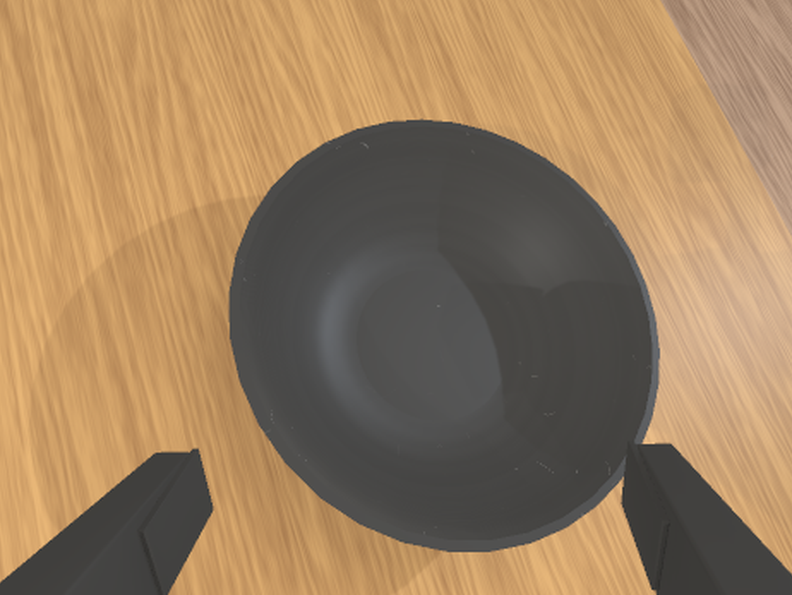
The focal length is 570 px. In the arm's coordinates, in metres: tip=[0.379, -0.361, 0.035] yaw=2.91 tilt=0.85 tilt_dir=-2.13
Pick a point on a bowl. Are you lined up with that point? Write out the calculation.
Bowl: pixel (443, 335)
Where the gripper would land, going straight down: (353, 496)
Gap right in the image ≈ 0.037 m
Gap up in the image ≈ 0.060 m
Image right, in the arm's axes = (cos(yaw), sin(yaw)) = (cos(2.91), sin(2.91)) = (-0.973, 0.230)
Image up, in the arm's axes = (-sin(yaw), cos(yaw)) = (-0.230, -0.973)
Move = gap right × image right + gap up × image up = 0.037 × (-0.973, 0.230) + 0.060 × (-0.230, -0.973) = (-0.050, -0.050) m
Target = tip + move = (0.379, -0.361) + (-0.050, -0.050) = (0.329, -0.411) m
Length of the move = √((-0.050)² + (-0.050)²) = 0.071 m
Lined up (within 0.02 m)? 0.071 ≥ 0.02, so no
